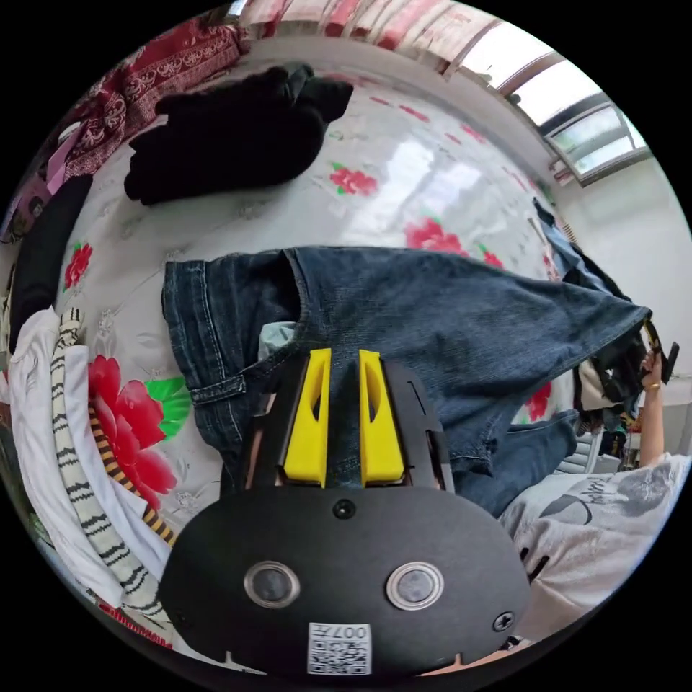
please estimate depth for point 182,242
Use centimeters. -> Approx. 19.6cm.
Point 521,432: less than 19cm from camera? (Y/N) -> N.
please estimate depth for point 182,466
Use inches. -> Approx. 6.7in.
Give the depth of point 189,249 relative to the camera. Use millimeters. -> Approx. 199mm.
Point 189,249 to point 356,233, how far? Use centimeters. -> Approx. 24.0cm.
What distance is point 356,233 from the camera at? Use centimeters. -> Approx. 27.7cm.
